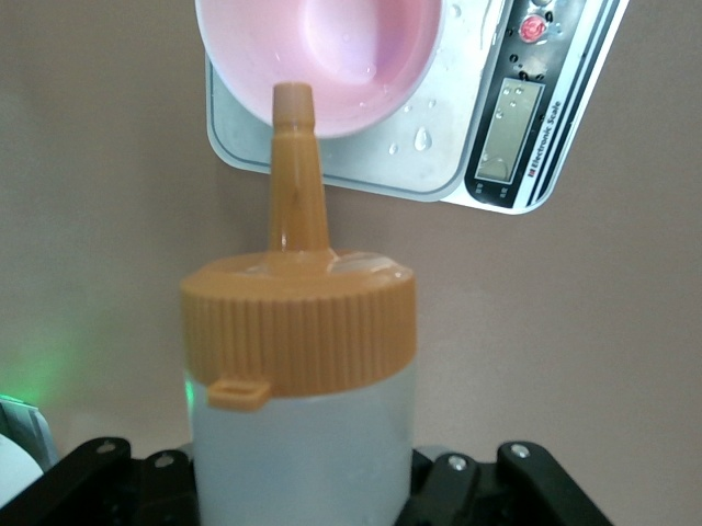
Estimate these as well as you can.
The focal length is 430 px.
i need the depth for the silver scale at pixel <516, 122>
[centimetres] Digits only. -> 22.6
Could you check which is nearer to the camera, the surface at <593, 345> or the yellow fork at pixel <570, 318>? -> not visible
